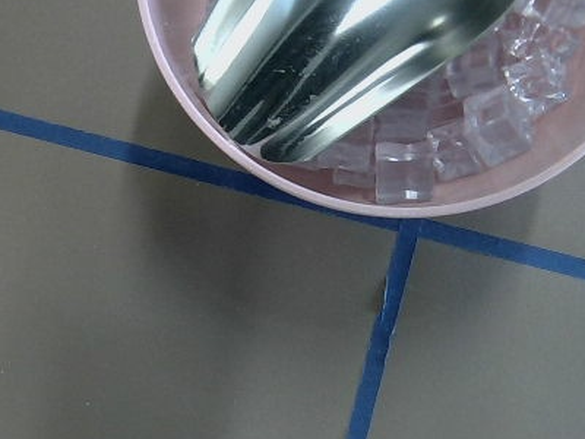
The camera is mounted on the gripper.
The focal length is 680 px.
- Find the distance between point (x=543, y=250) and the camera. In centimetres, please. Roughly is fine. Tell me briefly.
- The range from the camera to point (x=543, y=250) is 35 cm.
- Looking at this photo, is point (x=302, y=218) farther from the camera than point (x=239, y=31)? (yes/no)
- Yes
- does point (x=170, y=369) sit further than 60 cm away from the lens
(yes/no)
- No
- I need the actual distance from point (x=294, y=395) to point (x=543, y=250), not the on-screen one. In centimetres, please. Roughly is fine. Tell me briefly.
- From point (x=294, y=395) to point (x=543, y=250) it is 14 cm.
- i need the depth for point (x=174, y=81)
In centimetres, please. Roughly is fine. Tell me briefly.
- By my estimate, point (x=174, y=81) is 26 cm from the camera.
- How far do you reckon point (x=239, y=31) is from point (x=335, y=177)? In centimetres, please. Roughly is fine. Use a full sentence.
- The actual distance between point (x=239, y=31) and point (x=335, y=177) is close to 7 cm.
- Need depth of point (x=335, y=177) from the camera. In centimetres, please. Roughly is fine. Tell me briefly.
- Point (x=335, y=177) sits 30 cm from the camera.
